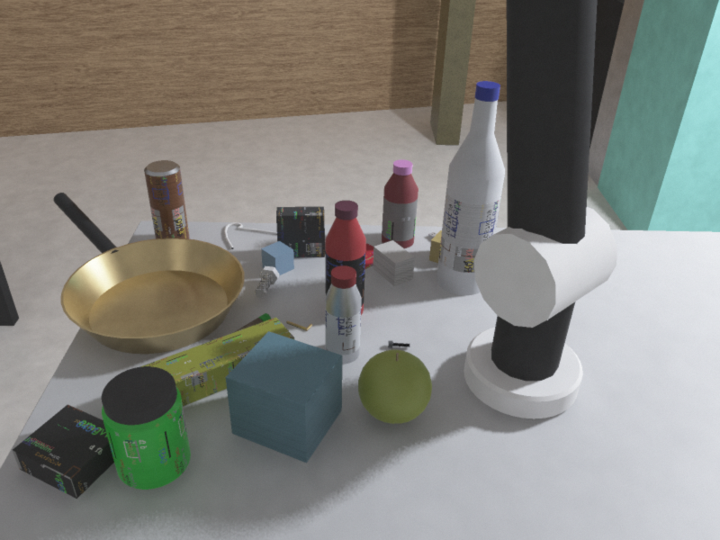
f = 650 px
### Who's closer to the camera, the box @ 67,451 or the bottle @ 343,314?
1: the bottle 2: the box
2

### nearer the camera? the cube @ 278,257 or the spot at pixel 215,443
1: the cube @ 278,257 2: the spot at pixel 215,443
2

### So how far away from us is the spot at pixel 441,263 in this picture?
1: 177 centimetres 2: 52 centimetres 3: 96 centimetres
3

### Is the spot at pixel 670,188 in excess of 100 centimetres from the lens?
1: Yes 2: No
1

